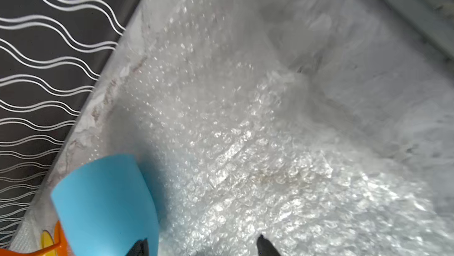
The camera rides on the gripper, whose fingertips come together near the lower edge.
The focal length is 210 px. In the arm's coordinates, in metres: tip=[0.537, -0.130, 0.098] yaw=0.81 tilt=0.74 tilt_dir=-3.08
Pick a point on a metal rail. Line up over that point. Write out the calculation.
Metal rail: pixel (448, 14)
Where the gripper would land: (264, 208)
Error right in the picture ~ 0.095 m
Error up in the picture ~ 0.107 m
Picture right, in the arm's axes = (cos(yaw), sin(yaw)) = (cos(0.81), sin(0.81)) = (0.689, 0.724)
Picture up, in the arm's axes = (-sin(yaw), cos(yaw)) = (-0.724, 0.689)
Move = error right * picture right + error up * picture up = 0.095 * (0.689, 0.724) + 0.107 * (-0.724, 0.689) = (-0.012, 0.143) m
Target = tip + move = (0.537, -0.130) + (-0.012, 0.143) = (0.525, 0.013) m
Distance to move = sqrt((-0.012)**2 + 0.143**2) = 0.144 m
Lined up before moving (within 0.02 m)? 0.144 >= 0.02, so no
